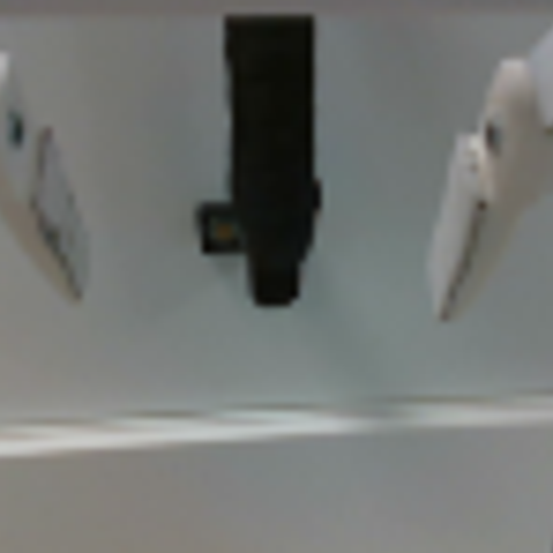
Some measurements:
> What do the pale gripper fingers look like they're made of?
Probably plastic
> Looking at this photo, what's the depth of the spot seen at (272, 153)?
Roughly 252 millimeters.
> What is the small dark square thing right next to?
The long black object
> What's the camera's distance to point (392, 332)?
Roughly 370 millimeters.
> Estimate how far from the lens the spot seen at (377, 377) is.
Roughly 380 millimeters.
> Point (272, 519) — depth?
Roughly 396 millimeters.
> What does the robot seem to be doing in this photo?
Reaching toward a small dark object
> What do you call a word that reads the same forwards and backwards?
A palindrome
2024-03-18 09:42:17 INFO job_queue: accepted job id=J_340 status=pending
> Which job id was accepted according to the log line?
The accepted job id was J_340.
